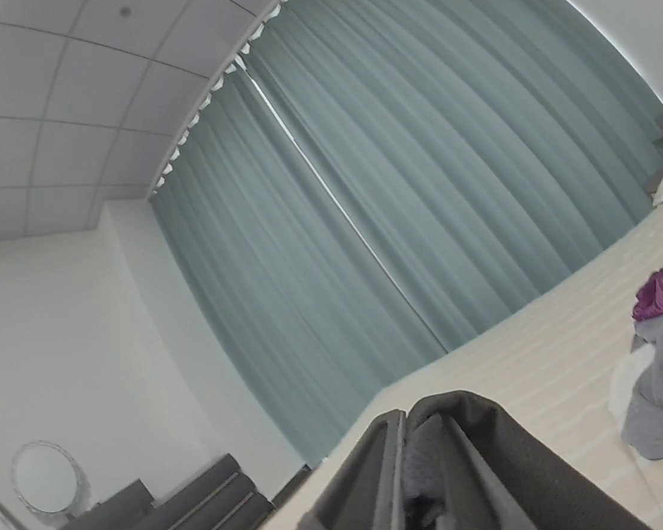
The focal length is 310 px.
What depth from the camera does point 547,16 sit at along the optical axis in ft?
3.367

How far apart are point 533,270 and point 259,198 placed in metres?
1.766

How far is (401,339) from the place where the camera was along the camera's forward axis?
1715 mm

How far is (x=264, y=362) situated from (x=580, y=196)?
2336 millimetres

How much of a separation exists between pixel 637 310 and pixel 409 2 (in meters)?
1.910

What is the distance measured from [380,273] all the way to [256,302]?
101.8cm

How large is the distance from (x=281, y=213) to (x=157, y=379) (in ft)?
5.523

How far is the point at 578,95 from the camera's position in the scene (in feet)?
3.396

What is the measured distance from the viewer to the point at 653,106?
835mm

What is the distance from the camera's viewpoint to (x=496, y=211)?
134.4cm

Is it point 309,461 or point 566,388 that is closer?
point 566,388

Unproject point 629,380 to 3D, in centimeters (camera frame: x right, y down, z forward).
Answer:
(40.6, 17.1, 28.9)

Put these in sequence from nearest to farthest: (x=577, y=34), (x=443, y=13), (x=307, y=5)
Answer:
(x=577, y=34) < (x=443, y=13) < (x=307, y=5)

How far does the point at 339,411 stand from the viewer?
6.701ft

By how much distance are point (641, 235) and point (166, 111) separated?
9.983ft

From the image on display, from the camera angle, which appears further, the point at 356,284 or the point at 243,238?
the point at 243,238

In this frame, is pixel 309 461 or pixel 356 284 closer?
pixel 356 284

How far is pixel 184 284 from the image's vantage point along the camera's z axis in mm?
2733

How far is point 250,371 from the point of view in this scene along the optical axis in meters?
2.464

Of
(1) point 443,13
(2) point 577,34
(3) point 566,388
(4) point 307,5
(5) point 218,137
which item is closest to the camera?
(3) point 566,388

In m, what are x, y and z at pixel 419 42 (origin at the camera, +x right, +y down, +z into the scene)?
(0.424, -1.222, 1.407)

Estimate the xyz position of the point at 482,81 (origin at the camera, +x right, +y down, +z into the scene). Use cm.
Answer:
(71.7, -93.5, 127.2)

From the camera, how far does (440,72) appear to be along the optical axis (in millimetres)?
1377
